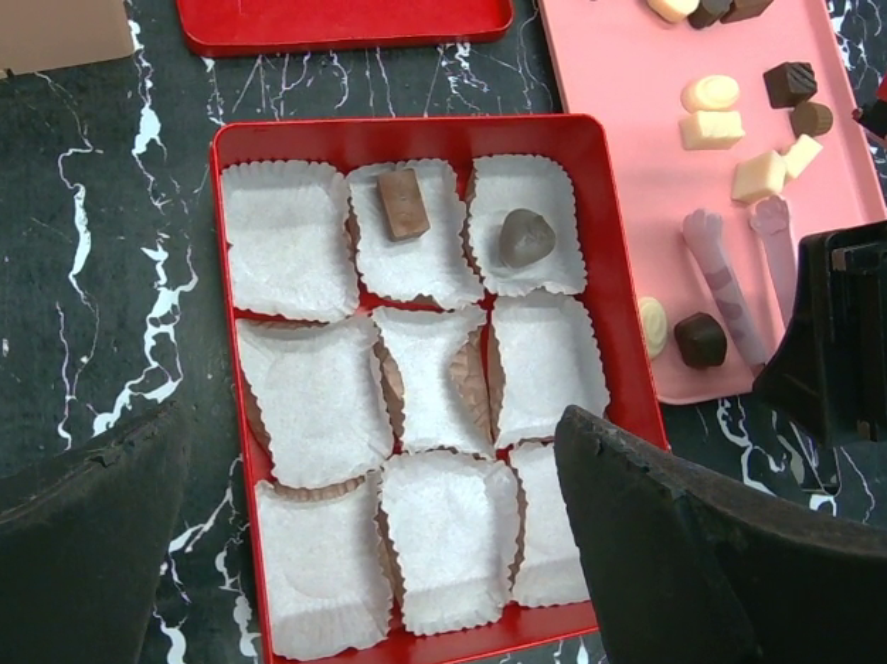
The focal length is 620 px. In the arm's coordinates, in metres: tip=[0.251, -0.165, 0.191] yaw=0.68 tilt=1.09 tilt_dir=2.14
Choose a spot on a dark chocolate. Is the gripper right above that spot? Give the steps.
Dark chocolate: at (401, 197)
Where the gripper would land: (304, 446)
Error right in the image ≈ 0.046 m
Error up in the image ≈ 0.132 m
Image right, in the arm's axes = (cos(yaw), sin(yaw)) = (cos(0.68), sin(0.68)) = (0.778, 0.629)
Image up, in the arm's axes = (-sin(yaw), cos(yaw)) = (-0.629, 0.778)
Move = error right × image right + error up × image up = 0.046 × (0.778, 0.629) + 0.132 × (-0.629, 0.778) = (-0.047, 0.132) m
New position = tip + move = (0.251, -0.165) + (-0.047, 0.132) = (0.204, -0.033) m
Length of the move = √((-0.047)² + 0.132²) = 0.140 m
Lined up (within 0.02 m)? 0.140 ≥ 0.02, so no
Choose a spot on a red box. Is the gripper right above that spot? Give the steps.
Red box: at (352, 145)
Where the gripper would land: (304, 446)
Error right in the image ≈ 0.017 m
Error up in the image ≈ 0.151 m
Image right, in the arm's axes = (cos(yaw), sin(yaw)) = (cos(0.68), sin(0.68)) = (0.778, 0.629)
Image up, in the arm's axes = (-sin(yaw), cos(yaw)) = (-0.629, 0.778)
Move = error right × image right + error up × image up = 0.017 × (0.778, 0.629) + 0.151 × (-0.629, 0.778) = (-0.082, 0.128) m
New position = tip + move = (0.251, -0.165) + (-0.082, 0.128) = (0.169, -0.037) m
Length of the move = √((-0.082)² + 0.128²) = 0.152 m
Lined up (within 0.02 m)? 0.152 ≥ 0.02, so no
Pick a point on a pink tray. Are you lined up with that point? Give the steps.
Pink tray: at (631, 57)
Where the gripper would land: (304, 446)
Error right in the image ≈ 0.206 m
Error up in the image ≈ 0.254 m
Image right, in the arm's axes = (cos(yaw), sin(yaw)) = (cos(0.68), sin(0.68)) = (0.778, 0.629)
Image up, in the arm's axes = (-sin(yaw), cos(yaw)) = (-0.629, 0.778)
Move = error right × image right + error up × image up = 0.206 × (0.778, 0.629) + 0.254 × (-0.629, 0.778) = (0.001, 0.327) m
New position = tip + move = (0.251, -0.165) + (0.001, 0.327) = (0.252, 0.162) m
Length of the move = √(0.001² + 0.327²) = 0.327 m
Lined up (within 0.02 m)? 0.327 ≥ 0.02, so no
